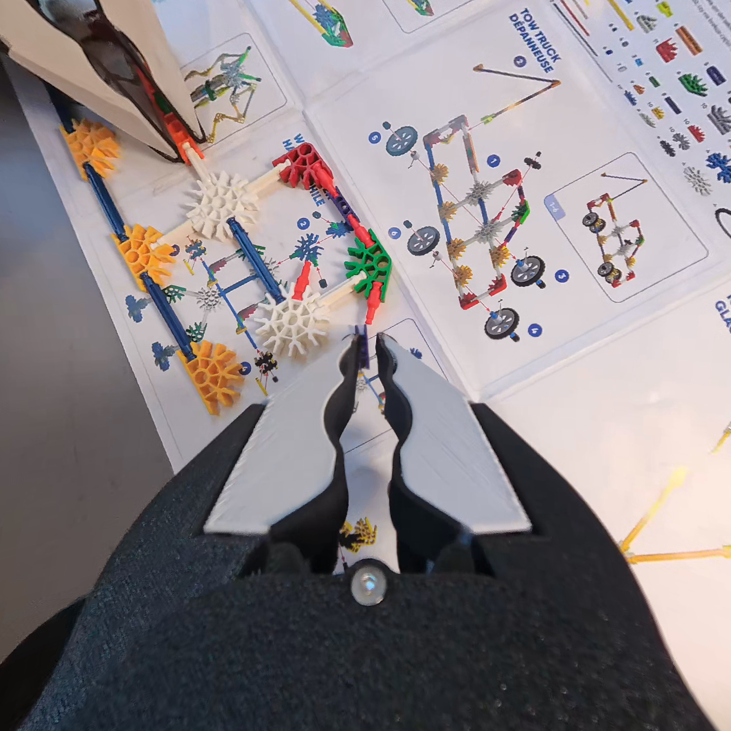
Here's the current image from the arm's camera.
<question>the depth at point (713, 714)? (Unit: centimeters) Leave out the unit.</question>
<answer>12.9</answer>
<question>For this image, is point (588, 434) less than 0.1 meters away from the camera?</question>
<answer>No</answer>
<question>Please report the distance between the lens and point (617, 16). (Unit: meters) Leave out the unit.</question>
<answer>0.181</answer>
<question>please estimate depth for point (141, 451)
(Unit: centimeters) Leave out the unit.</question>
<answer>16.8</answer>
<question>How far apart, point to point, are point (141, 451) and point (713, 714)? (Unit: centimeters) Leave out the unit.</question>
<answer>27.8</answer>
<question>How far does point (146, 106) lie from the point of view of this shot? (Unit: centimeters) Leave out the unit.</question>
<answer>19.5</answer>
